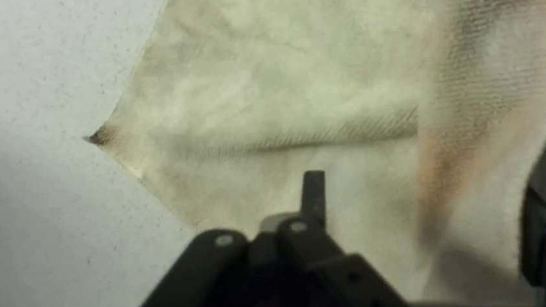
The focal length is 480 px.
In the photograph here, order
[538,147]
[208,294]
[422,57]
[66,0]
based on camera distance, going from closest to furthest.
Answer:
[208,294], [538,147], [422,57], [66,0]

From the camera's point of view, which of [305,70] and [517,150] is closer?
[517,150]

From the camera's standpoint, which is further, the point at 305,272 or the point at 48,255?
the point at 48,255

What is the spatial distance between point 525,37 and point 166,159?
7.97 inches

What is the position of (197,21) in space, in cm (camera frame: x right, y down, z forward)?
(-3.9, -6.9, 24.8)

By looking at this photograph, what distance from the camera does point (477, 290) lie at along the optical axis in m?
0.168

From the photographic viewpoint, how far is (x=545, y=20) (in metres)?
0.145

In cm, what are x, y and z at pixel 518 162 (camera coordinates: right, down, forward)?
(8.0, 0.3, 14.8)

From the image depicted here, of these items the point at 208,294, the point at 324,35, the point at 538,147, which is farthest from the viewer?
the point at 324,35

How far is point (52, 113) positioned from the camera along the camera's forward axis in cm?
36.5

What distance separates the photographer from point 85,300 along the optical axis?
0.414 meters

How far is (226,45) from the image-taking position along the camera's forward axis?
241 millimetres

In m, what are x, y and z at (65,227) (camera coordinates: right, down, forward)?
(-0.165, 0.059, 0.402)

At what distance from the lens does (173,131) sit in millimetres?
275

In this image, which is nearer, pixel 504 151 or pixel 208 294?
pixel 208 294

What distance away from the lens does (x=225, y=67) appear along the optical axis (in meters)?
0.244

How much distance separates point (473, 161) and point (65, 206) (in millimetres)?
329

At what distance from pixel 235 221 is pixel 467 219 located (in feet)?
0.436

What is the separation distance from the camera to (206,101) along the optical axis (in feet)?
0.840

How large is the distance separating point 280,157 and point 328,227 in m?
0.041

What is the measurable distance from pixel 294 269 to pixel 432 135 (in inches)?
3.53

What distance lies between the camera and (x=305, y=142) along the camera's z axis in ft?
0.721

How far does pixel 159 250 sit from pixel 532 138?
9.90 inches
